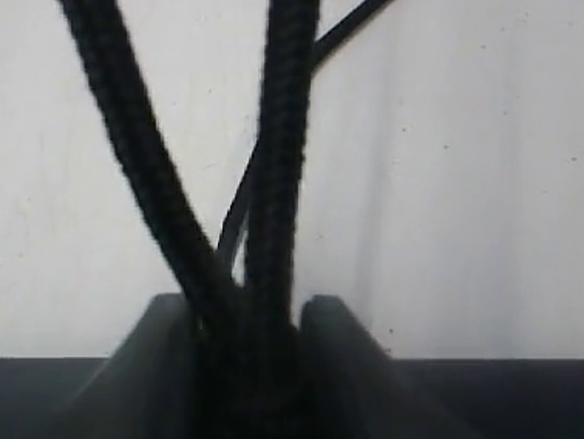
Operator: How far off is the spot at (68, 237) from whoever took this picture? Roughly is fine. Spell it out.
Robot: twenty-eight centimetres
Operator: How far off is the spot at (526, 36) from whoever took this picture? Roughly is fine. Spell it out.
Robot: thirty-one centimetres
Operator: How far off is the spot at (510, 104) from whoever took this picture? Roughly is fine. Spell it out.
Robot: thirty centimetres
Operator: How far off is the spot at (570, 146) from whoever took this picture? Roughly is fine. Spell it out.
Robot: twenty-eight centimetres
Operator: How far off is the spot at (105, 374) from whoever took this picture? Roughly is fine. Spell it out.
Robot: nine centimetres
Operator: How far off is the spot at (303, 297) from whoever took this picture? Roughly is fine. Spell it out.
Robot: twenty-six centimetres
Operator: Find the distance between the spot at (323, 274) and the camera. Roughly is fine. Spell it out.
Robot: twenty-seven centimetres
